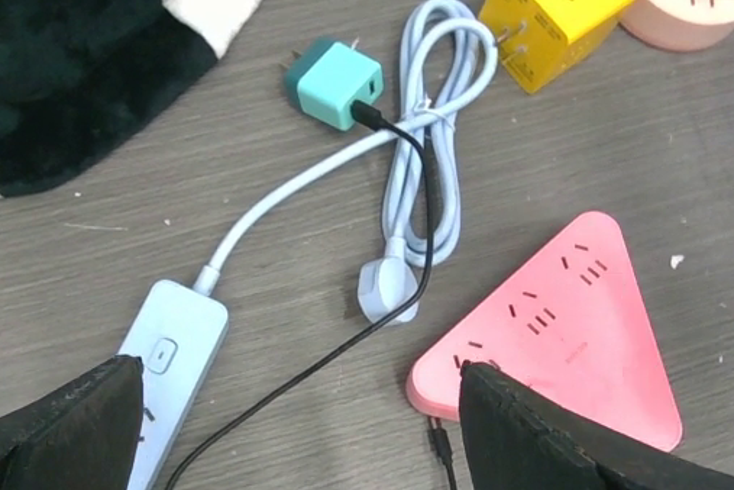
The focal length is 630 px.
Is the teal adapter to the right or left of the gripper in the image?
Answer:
Right
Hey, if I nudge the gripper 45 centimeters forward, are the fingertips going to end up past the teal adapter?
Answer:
Yes
